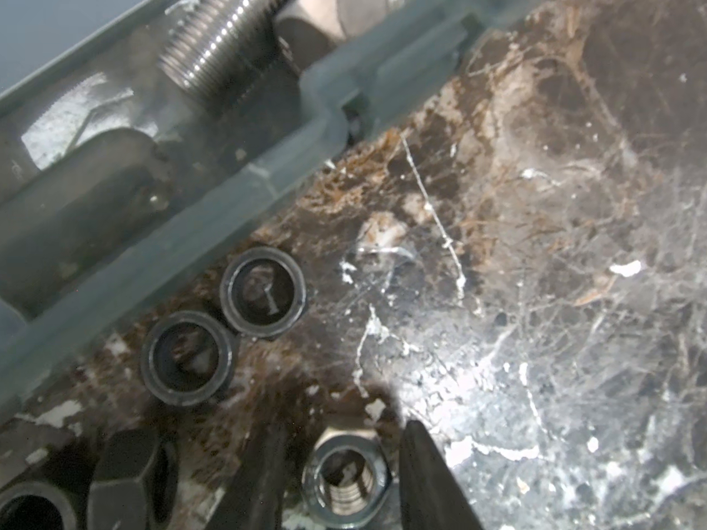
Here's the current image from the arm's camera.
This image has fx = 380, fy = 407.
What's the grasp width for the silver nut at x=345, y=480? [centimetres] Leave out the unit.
2.3
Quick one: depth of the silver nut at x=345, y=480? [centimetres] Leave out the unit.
10.0
